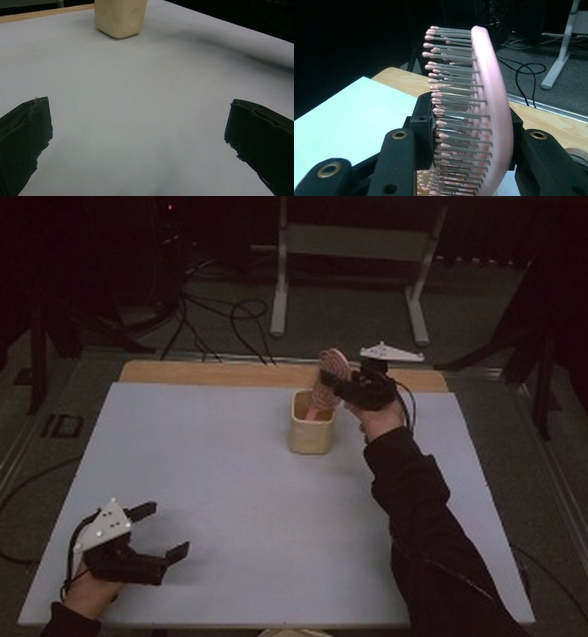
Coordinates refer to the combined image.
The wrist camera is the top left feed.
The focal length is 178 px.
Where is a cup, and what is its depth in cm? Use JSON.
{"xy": [120, 18], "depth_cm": 32.3}
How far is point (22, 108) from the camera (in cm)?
7.2
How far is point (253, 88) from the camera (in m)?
0.280
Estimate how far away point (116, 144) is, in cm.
17.8
